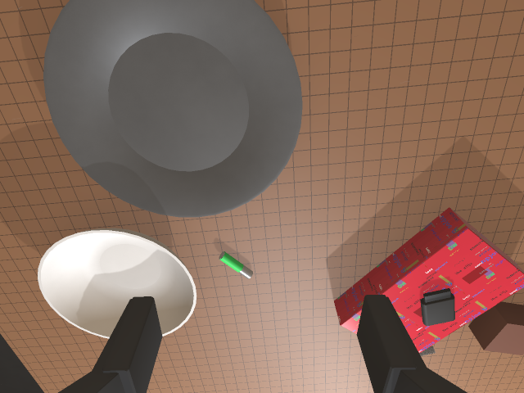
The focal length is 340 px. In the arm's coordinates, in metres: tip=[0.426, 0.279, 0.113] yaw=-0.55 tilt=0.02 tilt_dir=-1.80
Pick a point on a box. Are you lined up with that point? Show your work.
Box: pixel (434, 270)
Spot straight below the gripper: (256, 122)
Gap right in the picture ≈ 0.184 m
Gap up in the picture ≈ -0.150 m
Picture right, in the arm's axes = (cos(yaw), sin(yaw)) = (cos(-0.55), sin(-0.55)) = (0.853, -0.523)
Picture up, in the arm's axes = (-sin(yaw), cos(yaw)) = (0.523, 0.853)
Move = gap right * picture right + gap up * picture up = 0.184 * (0.853, -0.523) + (-0.150) * (0.523, 0.853) = (0.079, -0.224) m
Goal = tip + move = (0.426, 0.279) + (0.079, -0.224) = (0.505, 0.055) m
Length of the move = sqrt(0.079^2 + (-0.224)^2) = 0.238 m
Lined up (within 0.02 m)? 0.238 >= 0.02, so no
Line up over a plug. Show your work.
Plug: pixel (438, 307)
Spot straight below the gripper: (256, 122)
Gap right in the picture ≈ 0.196 m
Gap up in the picture ≈ -0.194 m
Picture right, in the arm's axes = (cos(yaw), sin(yaw)) = (cos(-0.55), sin(-0.55)) = (0.853, -0.523)
Picture up, in the arm's axes = (-sin(yaw), cos(yaw)) = (0.523, 0.853)
Move = gap right * picture right + gap up * picture up = 0.196 * (0.853, -0.523) + (-0.194) * (0.523, 0.853) = (0.066, -0.268) m
Goal = tip + move = (0.426, 0.279) + (0.066, -0.268) = (0.492, 0.011) m
Length of the move = sqrt(0.066^2 + (-0.268)^2) = 0.276 m
Lined up to begin with (within 0.02 m)? 0.276 >= 0.02, so no
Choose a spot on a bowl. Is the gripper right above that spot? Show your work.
Bowl: pixel (112, 277)
Spot straight below the gripper: (256, 122)
Gap right in the picture ≈ -0.171 m
Gap up in the picture ≈ -0.187 m
Picture right, in the arm's axes = (cos(yaw), sin(yaw)) = (cos(-0.55), sin(-0.55)) = (0.853, -0.523)
Picture up, in the arm's axes = (-sin(yaw), cos(yaw)) = (0.523, 0.853)
Move = gap right * picture right + gap up * picture up = -0.171 * (0.853, -0.523) + (-0.187) * (0.523, 0.853) = (-0.244, -0.070) m
Goal = tip + move = (0.426, 0.279) + (-0.244, -0.070) = (0.182, 0.209) m
Length of the move = sqrt((-0.244)^2 + (-0.070)^2) = 0.254 m
Lined up (within 0.02 m)? 0.254 >= 0.02, so no
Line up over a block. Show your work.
Block: pixel (500, 328)
Spot straight below the gripper: (256, 122)
Gap right in the picture ≈ 0.293 m
Gap up in the picture ≈ -0.248 m
Picture right, in the arm's axes = (cos(yaw), sin(yaw)) = (cos(-0.55), sin(-0.55)) = (0.853, -0.523)
Picture up, in the arm's axes = (-sin(yaw), cos(yaw)) = (0.523, 0.853)
Move = gap right * picture right + gap up * picture up = 0.293 * (0.853, -0.523) + (-0.248) * (0.523, 0.853) = (0.120, -0.365) m
Goal = tip + move = (0.426, 0.279) + (0.120, -0.365) = (0.546, -0.086) m
Length of the move = sqrt(0.120^2 + (-0.365)^2) = 0.384 m
Lined up to begin with (within 0.02 m)? 0.384 >= 0.02, so no
